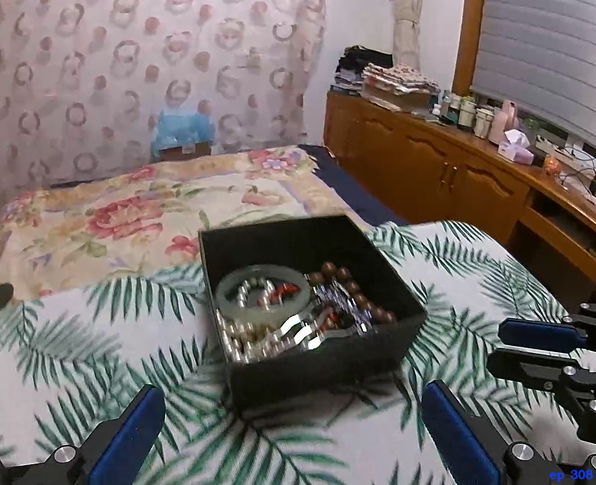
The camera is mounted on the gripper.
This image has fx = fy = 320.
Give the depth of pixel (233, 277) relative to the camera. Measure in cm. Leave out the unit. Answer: 25.8
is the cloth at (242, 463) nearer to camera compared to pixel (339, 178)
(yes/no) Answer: Yes
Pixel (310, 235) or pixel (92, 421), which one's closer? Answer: pixel (92, 421)
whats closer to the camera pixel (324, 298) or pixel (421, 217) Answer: pixel (324, 298)
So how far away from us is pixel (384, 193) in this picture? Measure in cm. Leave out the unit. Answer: 179.3
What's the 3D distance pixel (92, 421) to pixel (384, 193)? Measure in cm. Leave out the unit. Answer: 180.1
